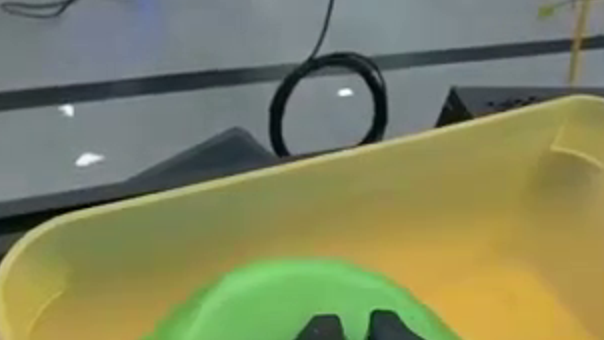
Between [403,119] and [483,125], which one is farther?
[403,119]

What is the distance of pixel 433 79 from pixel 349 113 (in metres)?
0.393

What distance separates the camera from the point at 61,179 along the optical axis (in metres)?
1.383

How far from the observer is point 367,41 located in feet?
6.660

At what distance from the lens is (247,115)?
1.665 meters

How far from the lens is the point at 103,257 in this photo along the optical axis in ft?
0.480

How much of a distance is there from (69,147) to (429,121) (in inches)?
36.77

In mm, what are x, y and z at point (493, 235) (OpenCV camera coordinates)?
(66, 23, 224)

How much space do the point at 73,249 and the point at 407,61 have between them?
1.912 metres

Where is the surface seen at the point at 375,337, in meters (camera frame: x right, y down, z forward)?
(0.011, 0.025, 0.094)

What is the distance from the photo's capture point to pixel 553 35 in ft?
7.539

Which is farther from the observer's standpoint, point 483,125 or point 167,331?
point 483,125

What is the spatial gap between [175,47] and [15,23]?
427 millimetres

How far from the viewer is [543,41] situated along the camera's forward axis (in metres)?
2.244

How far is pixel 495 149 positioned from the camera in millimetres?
200

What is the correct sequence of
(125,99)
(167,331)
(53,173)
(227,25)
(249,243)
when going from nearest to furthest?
(167,331) → (249,243) → (53,173) → (125,99) → (227,25)

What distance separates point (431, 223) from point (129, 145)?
136.9 cm

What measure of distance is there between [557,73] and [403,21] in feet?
1.696

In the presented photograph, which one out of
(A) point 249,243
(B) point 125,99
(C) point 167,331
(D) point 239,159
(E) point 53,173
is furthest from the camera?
(B) point 125,99

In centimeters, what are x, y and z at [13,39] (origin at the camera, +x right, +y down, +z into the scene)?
(-75.6, -33.9, 169.7)

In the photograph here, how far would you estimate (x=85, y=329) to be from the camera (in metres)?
0.148

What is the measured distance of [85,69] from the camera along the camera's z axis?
1.669 metres

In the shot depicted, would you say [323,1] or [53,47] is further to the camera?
[323,1]
